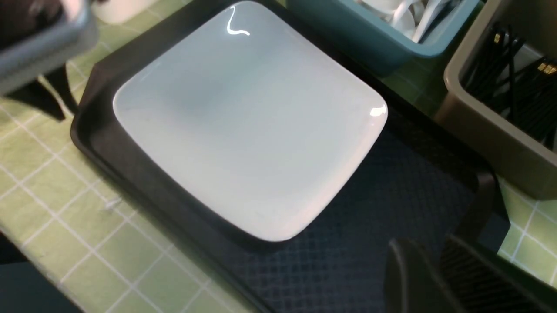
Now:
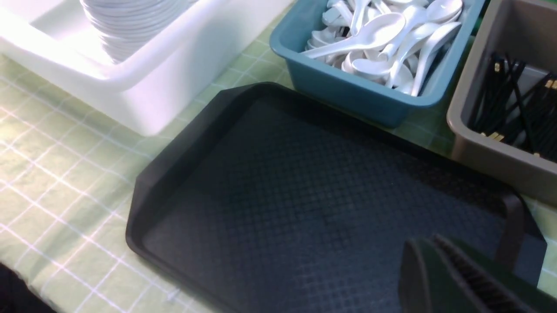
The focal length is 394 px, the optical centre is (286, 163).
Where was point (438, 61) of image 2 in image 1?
[443, 17]
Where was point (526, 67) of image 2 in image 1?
[524, 45]
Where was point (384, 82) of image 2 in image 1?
[386, 22]
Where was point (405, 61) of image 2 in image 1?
[411, 7]
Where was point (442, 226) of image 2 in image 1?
[411, 185]
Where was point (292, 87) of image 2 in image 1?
[285, 4]
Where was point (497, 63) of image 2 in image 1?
[497, 34]
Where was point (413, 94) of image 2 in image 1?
[414, 40]
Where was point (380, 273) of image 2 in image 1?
[340, 221]
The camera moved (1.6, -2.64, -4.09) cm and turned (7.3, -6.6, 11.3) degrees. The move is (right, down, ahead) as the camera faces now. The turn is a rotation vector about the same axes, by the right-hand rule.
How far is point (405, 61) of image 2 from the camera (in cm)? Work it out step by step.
Match in image 1: (411, 7)
Lens distortion: small
Without the rotation = (411, 7) rotated by (-7.3, 6.6, -11.3) degrees = (427, 32)
Disparity in y = 32 − 61 = -29 px
Pixels from centre = 32 − 163 = -131 px
Depth = (focal length × move down − pixels from centre × move ahead) ÷ disparity = (394 × (-2.64) − (-131) × (-4.09)) ÷ (-29) = (-1040.16 − 535.79) ÷ (-29) = -1575.95 ÷ (-29) = 54.3 cm
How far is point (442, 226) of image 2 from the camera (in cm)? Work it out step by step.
Match in image 1: (411, 185)
Lens distortion: small
Without the rotation = (411, 185) rotated by (-7.3, 6.6, -11.3) degrees = (472, 207)
Disparity in x = 472 − 442 = 30 px
Pixels from centre = 472 − 286 = 186 px
Depth = (focal length × move right − pixels from centre × move ahead) ÷ disparity = (394 × 1.6 − 186 × (-4.09)) ÷ 30 = (630.4 − (-760.74)) ÷ 30 = 1391.14 ÷ 30 = 46.4 cm
